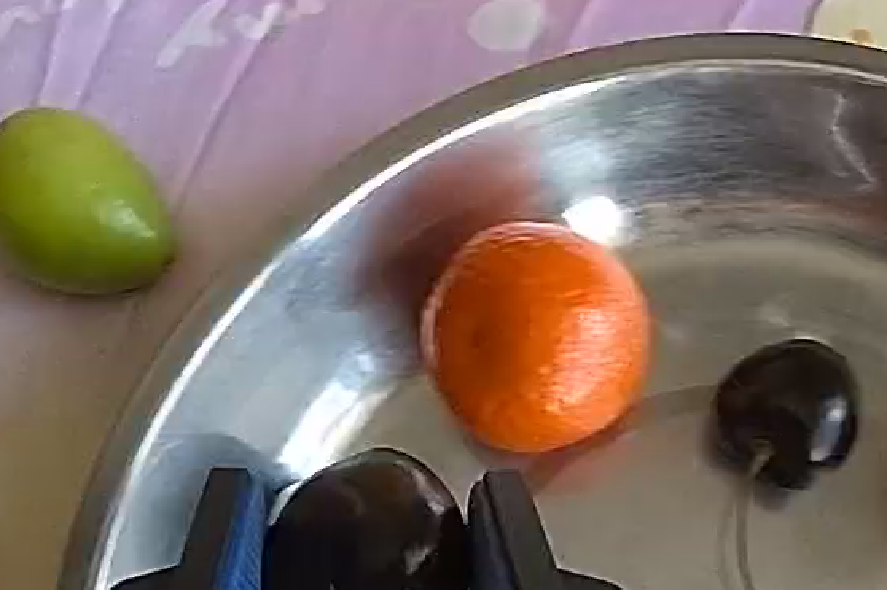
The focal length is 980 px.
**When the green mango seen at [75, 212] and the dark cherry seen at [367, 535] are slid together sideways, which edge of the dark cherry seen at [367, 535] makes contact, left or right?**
left

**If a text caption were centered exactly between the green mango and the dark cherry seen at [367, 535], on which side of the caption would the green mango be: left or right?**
left

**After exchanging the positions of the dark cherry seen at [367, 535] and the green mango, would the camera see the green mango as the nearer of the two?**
yes

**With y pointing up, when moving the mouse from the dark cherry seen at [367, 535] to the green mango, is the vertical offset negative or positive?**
positive

